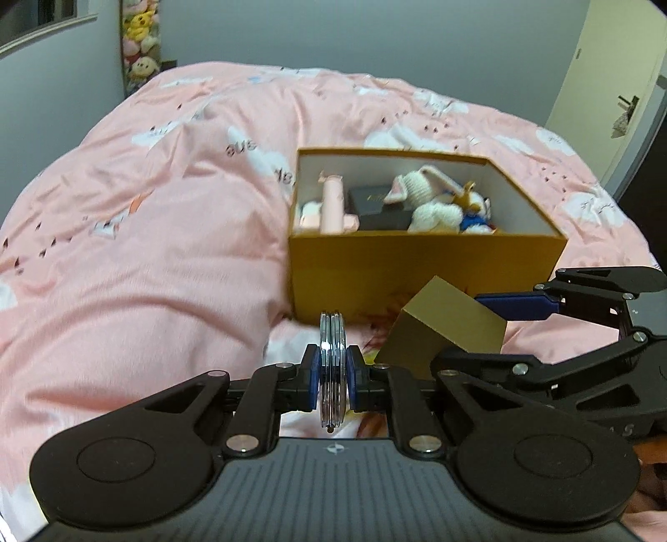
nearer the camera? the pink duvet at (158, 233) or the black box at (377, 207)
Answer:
the pink duvet
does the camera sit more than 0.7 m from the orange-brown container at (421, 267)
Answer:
no
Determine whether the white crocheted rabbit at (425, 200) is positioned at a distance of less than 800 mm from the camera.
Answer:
yes
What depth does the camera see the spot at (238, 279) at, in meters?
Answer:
approx. 0.263 m
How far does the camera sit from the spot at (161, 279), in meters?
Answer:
approx. 0.211 m
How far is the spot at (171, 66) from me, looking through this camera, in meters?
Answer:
approx. 1.540 m
